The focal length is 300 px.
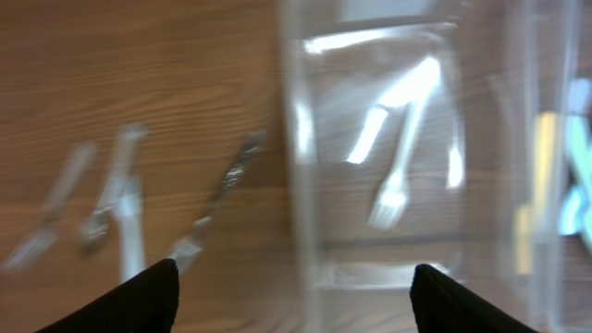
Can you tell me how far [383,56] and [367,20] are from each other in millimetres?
41

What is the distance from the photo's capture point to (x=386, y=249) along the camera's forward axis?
344mm

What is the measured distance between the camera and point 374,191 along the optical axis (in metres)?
0.341

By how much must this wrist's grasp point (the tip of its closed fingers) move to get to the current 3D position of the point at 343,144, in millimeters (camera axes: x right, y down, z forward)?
(54, -59, 245)

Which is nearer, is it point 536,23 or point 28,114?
point 536,23

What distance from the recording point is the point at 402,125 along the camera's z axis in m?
0.332

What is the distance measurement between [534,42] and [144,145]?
0.449 metres

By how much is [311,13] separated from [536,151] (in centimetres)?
28.5

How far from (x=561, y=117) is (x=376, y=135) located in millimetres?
188

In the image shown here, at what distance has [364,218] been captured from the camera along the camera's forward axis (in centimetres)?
34.4

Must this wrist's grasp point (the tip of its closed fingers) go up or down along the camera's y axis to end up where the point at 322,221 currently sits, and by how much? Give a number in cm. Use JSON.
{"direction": "down", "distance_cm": 2.9}

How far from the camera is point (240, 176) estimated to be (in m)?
0.355

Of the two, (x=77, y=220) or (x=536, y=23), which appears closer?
(x=536, y=23)

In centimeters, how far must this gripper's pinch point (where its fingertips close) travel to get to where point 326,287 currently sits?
28.3

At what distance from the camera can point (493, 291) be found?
0.336m

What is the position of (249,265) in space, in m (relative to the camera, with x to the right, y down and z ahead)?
(-0.057, 0.118, 0.362)

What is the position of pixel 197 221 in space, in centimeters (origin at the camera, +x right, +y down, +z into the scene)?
(-12.1, 6.6, 36.4)

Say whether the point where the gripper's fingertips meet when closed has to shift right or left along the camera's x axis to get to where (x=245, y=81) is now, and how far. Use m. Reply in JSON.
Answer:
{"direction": "left", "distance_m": 0.058}

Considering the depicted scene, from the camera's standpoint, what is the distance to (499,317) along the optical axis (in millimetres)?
62

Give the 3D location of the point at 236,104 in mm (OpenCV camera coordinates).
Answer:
(-70, -73, 349)

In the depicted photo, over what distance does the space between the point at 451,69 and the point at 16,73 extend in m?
0.523

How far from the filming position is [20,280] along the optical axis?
39.6 cm

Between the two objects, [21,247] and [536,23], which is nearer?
[536,23]

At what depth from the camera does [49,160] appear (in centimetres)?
37.8

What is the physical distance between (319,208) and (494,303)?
0.225 meters
